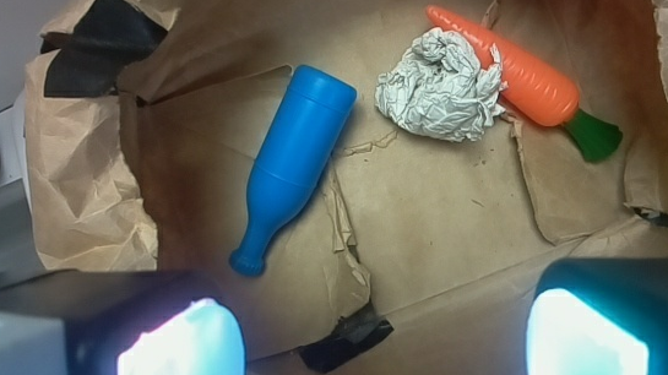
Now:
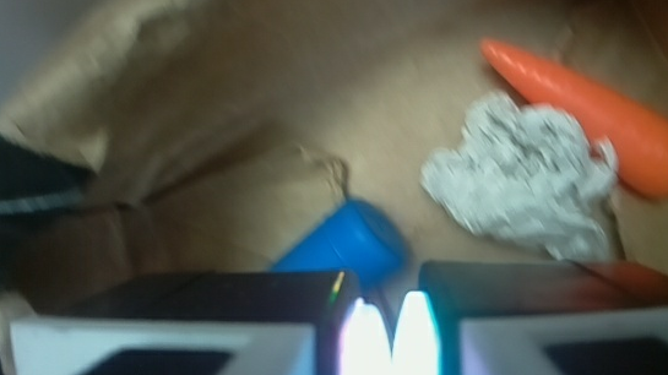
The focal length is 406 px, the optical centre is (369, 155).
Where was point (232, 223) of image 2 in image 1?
[223, 127]
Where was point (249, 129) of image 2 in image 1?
[246, 52]
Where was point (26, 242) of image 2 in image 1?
[114, 65]
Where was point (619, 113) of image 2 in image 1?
[523, 61]
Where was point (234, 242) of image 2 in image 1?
[223, 142]
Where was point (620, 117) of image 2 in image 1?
[523, 64]
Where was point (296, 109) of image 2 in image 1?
[285, 41]
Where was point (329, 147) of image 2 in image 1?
hidden
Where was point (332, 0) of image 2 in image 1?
out of view
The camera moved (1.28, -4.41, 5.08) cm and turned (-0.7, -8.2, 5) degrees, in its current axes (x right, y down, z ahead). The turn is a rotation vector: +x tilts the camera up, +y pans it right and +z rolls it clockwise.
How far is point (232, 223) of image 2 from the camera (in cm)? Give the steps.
In image 1: (223, 127)
Lens distortion: small
Without the rotation = (223, 127) rotated by (0.7, 8.2, -5) degrees = (284, 133)
Shift in y = 133 - 223 = -90 px
Pixels from centre = 133 - 155 = -22 px
Depth = (focal length × move down - pixels from centre × move ahead) / shift = (406 × (-4.41) - (-22) × 5.08) / (-90) = (-1790.46 - (-111.76)) / (-90) = -1678.7 / (-90) = 18.7 cm
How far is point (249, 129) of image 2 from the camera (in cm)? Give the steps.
In image 1: (246, 52)
Lens distortion: small
Without the rotation = (246, 52) rotated by (0.7, 8.2, -5) degrees = (299, 59)
Shift in y = 59 - 129 = -70 px
Pixels from centre = 59 - 155 = -96 px
Depth = (focal length × move down - pixels from centre × move ahead) / shift = (406 × (-4.41) - (-96) × 5.08) / (-70) = (-1790.46 - (-487.68)) / (-70) = -1302.78 / (-70) = 18.6 cm
